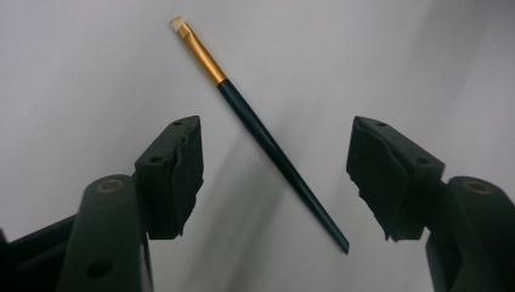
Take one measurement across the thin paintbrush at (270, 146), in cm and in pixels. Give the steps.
Actual span ≈ 15.5 cm
Opposite edges: (174, 18), (348, 251)
Apparent span = √((348 - 174)² + (251 - 18)²) = 291 px
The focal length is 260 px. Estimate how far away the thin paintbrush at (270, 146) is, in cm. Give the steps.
Depth = focal length · actual span / apparent span = 260 · 15.5 / 291 = 13.8 cm
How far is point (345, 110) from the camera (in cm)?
15.1
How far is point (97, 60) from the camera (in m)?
0.134
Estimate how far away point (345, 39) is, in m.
0.155
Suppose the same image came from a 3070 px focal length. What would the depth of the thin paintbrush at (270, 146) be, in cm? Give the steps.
Depth = focal length · actual span / apparent span = 3070 · 15.5 / 291 = 163.5 cm
